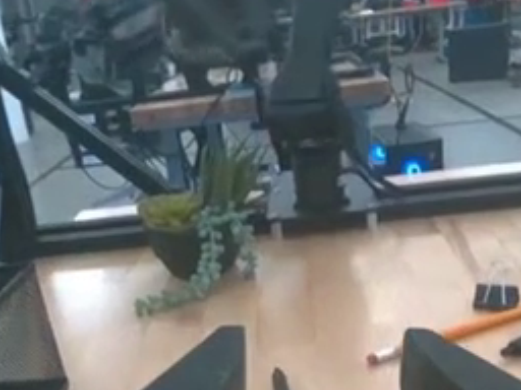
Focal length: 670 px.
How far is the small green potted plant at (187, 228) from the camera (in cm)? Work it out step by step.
True size ~ 10.1 cm
Endpoints: (144, 228), (250, 230)
Size in the image = sqrt((250 - 144)**2 + (230 - 228)**2) = 106 px
Depth = focal length * true size / size in the image = 670 * 10.1 / 106 = 63.8 cm
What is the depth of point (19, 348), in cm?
43.6
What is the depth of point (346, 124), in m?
0.718
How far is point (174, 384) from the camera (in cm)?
8.1
